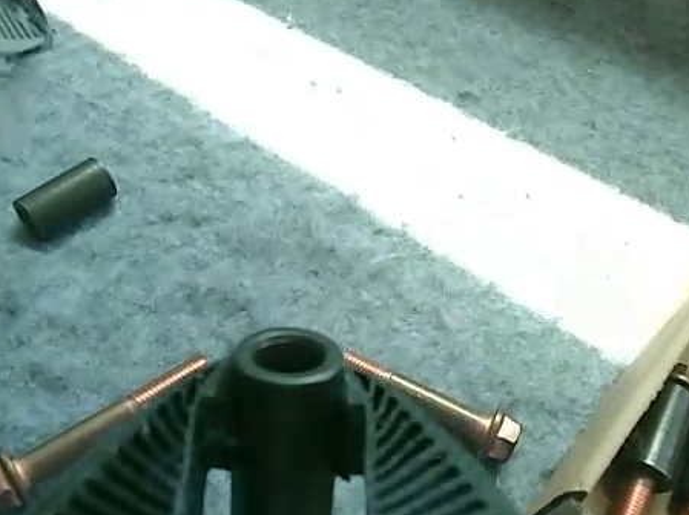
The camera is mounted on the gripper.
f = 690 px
Input: Which is closer: the spot at pixel (671,16), the sleeve at (280,459)?
Output: the sleeve at (280,459)
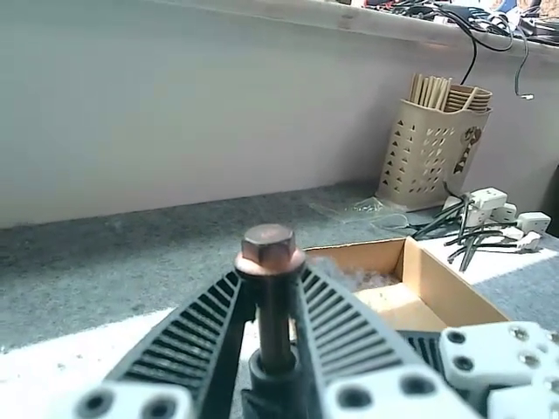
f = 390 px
Input: Which is closer: the spot at pixel (221,154), the spot at pixel (274,353)?
Output: the spot at pixel (274,353)
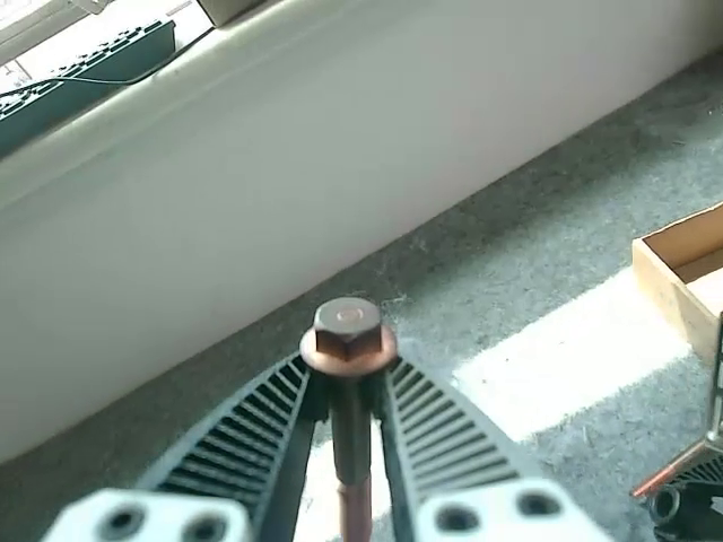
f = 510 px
Input: Which is closer: the white wall at (282,169), the copper bolt at (348,334)?
Output: the copper bolt
